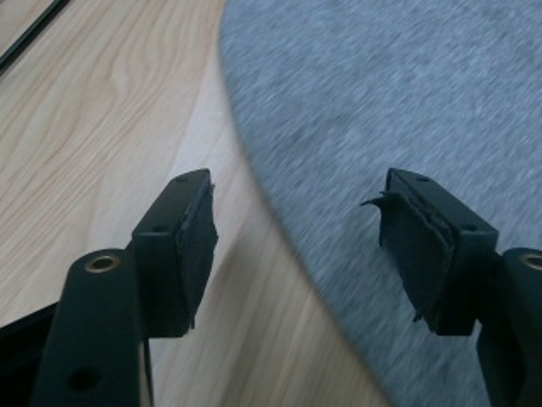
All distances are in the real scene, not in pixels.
### Kindly provide the distance between point (x=231, y=78) and point (x=414, y=341). Roughly is fine. Answer in a sentence.
Between point (x=231, y=78) and point (x=414, y=341), the distance is 4 inches.

### From where this photo was taken, how far away is point (x=66, y=43)? Roughly is fine. Answer in a sentence.
Point (x=66, y=43) appears at a camera distance of 6 inches.

### How far does point (x=176, y=350) lie from the point of view of this shot? Roughly is fine. Answer in a sentence.
Point (x=176, y=350) appears at a camera distance of 4 inches.

